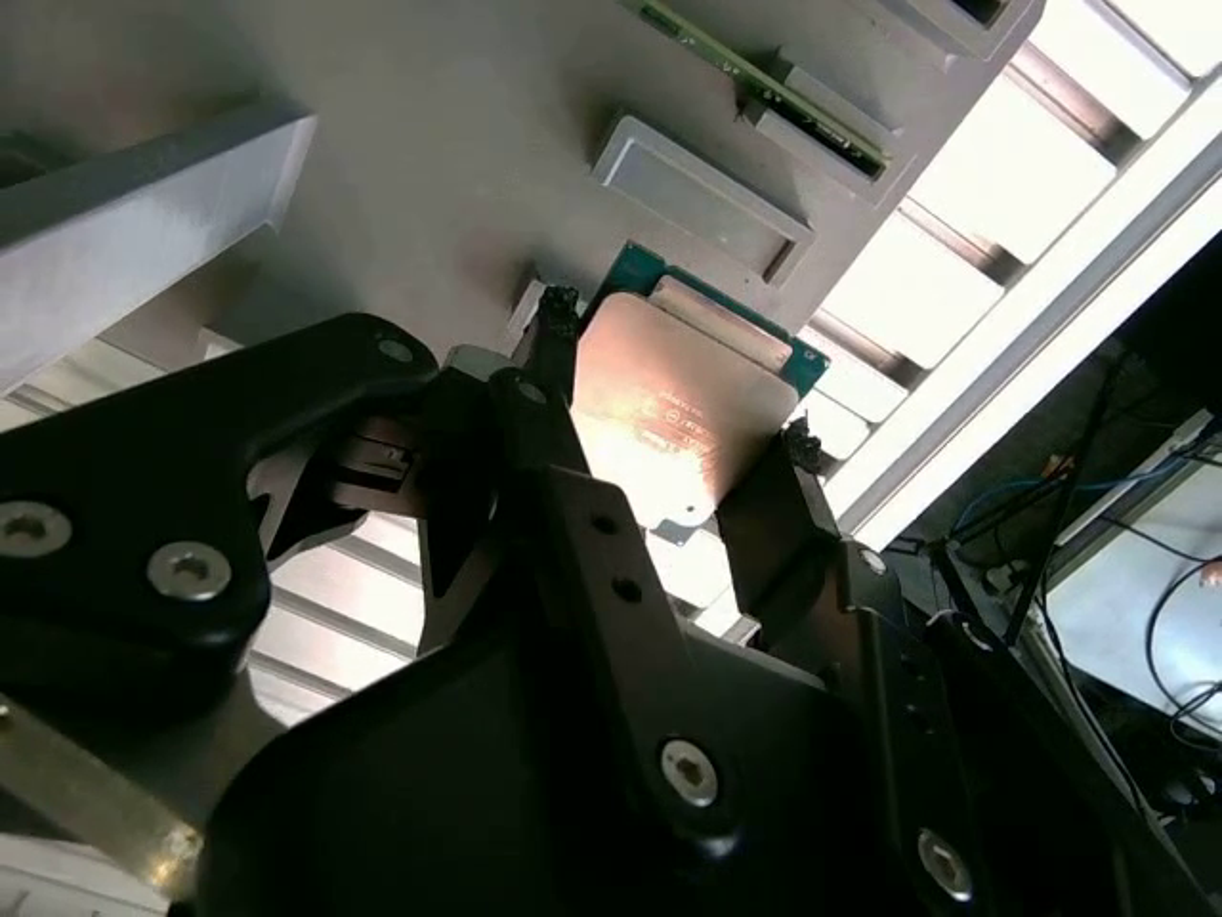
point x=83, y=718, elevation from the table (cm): 16.9
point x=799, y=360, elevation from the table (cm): 7.7
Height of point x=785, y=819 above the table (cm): 16.5
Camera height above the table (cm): 20.4
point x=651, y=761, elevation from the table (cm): 16.8
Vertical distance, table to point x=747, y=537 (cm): 9.4
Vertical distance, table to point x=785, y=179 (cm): 0.0
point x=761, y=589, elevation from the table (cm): 10.8
